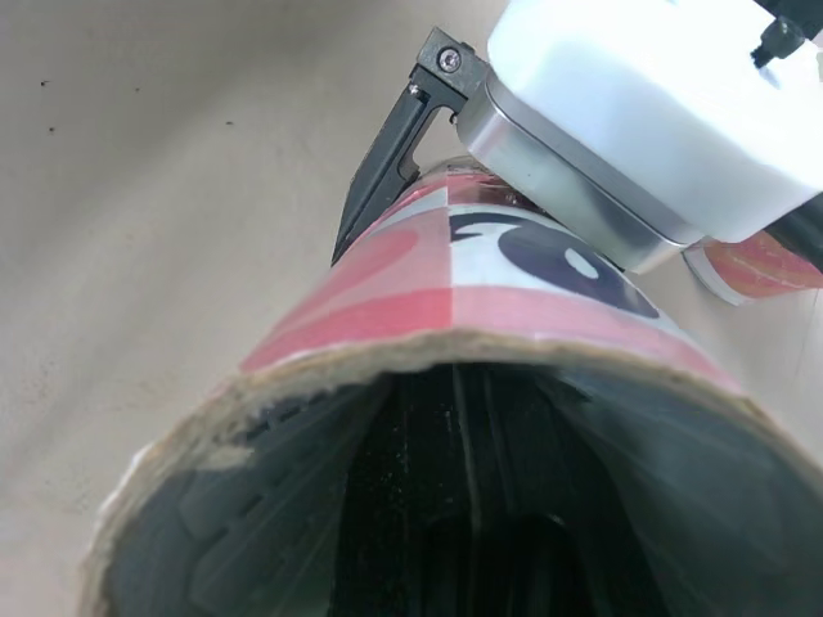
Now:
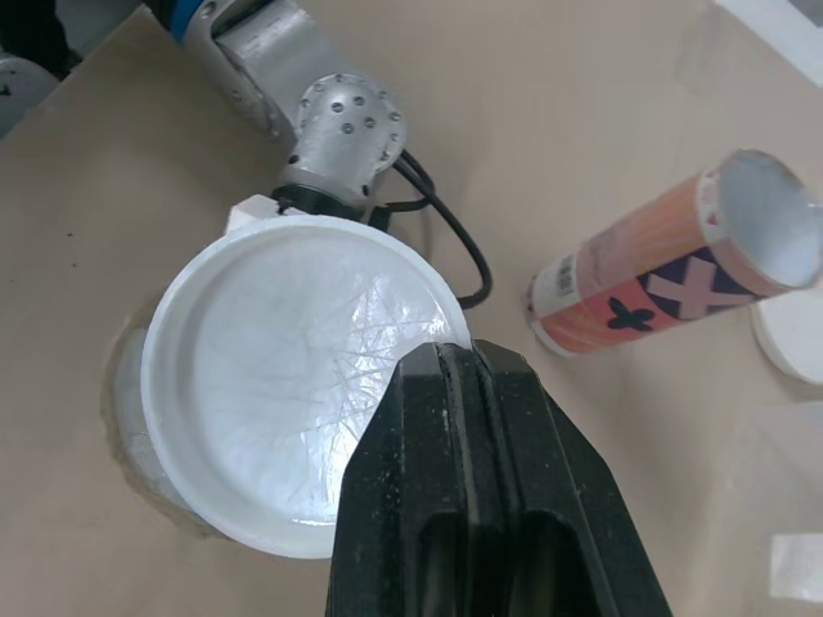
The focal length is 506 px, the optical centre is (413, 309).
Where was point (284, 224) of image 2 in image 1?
moved
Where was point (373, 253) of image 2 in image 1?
moved
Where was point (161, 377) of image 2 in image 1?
moved
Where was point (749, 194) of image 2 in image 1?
out of view
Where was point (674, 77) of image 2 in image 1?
out of view
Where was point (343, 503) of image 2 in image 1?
on the gripper
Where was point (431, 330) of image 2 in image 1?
out of view
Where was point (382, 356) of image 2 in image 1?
out of view
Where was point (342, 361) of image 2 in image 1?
out of view
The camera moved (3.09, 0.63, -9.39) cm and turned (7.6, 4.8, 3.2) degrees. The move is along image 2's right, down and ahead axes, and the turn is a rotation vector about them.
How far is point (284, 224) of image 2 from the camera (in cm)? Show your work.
Match in image 1: it moved, so can't triangulate
Depth by eye ≈ 10.5 cm
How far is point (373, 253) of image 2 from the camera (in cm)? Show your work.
Match in image 1: it moved, so can't triangulate
Depth by eye ≈ 11.0 cm
